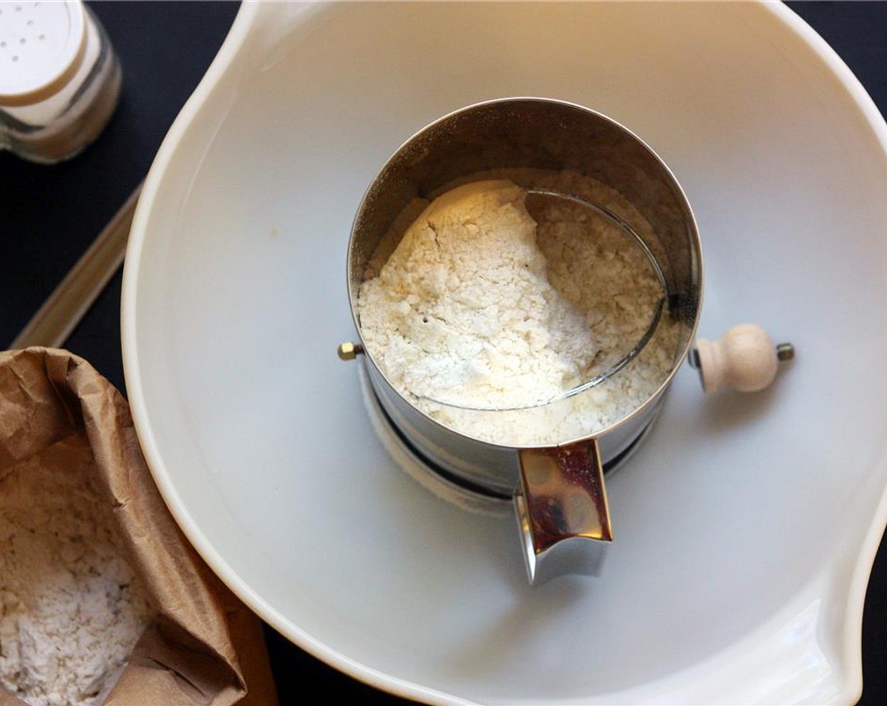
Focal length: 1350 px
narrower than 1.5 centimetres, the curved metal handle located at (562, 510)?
No
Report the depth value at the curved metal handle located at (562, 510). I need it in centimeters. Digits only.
42.0
